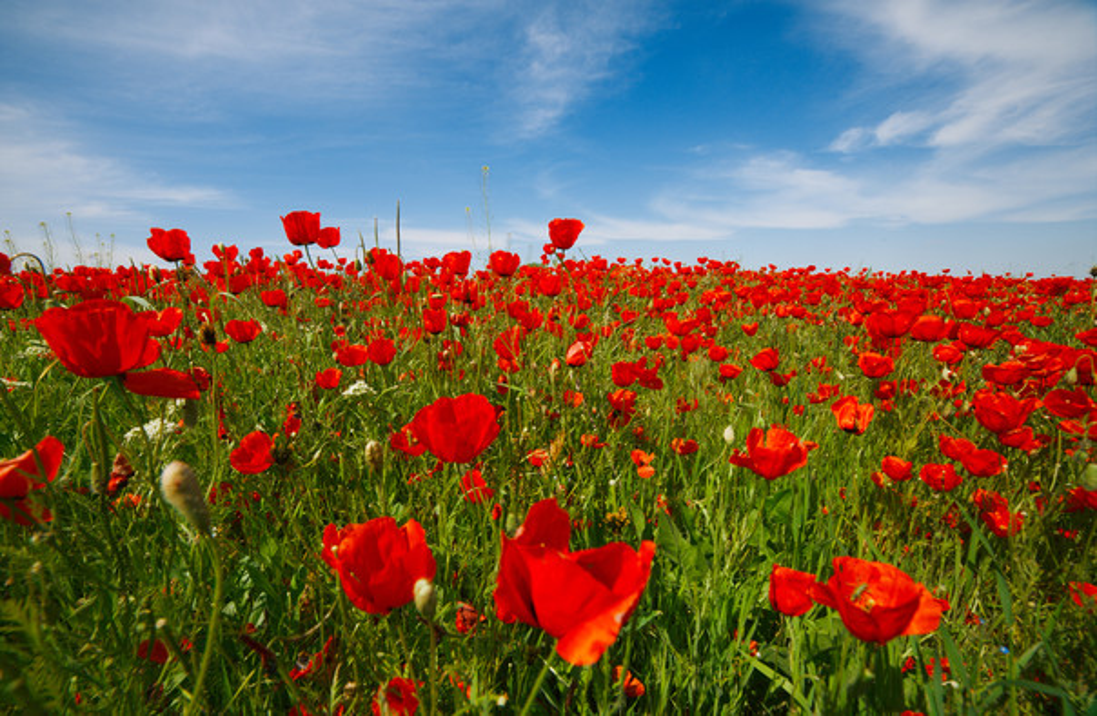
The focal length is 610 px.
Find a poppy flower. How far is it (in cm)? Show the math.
Position in the image: (569, 584)
Edge pixels: (504, 546), (627, 618)
Span in pixels = sqrt((627 - 504)^2 + (618 - 546)^2) = 143 px
Actual span ≈ 6.0 cm
Distance = focal length * actual span / span in pixels = 610 * 6.0 / 143 = 25.6 cm
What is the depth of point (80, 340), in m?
0.341
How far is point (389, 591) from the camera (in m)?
0.308
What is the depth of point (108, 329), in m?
0.347
